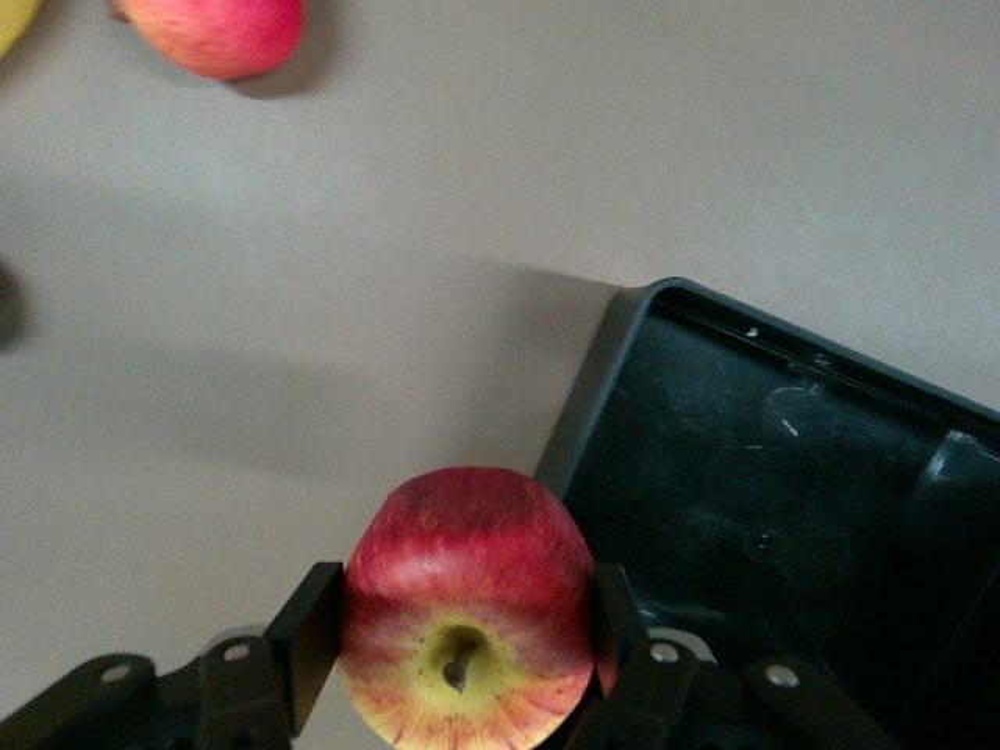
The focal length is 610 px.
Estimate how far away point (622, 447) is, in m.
0.367
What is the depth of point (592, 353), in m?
0.335
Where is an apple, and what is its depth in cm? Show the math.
Position in the image: (466, 639)
Opposite edges: (344, 608), (589, 608)
Apparent span = 589 - 344 = 245 px
True span: about 5.9 cm
Distance = focal length * true span / apparent span = 610 * 5.9 / 245 = 14.7 cm
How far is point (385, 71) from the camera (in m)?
0.322
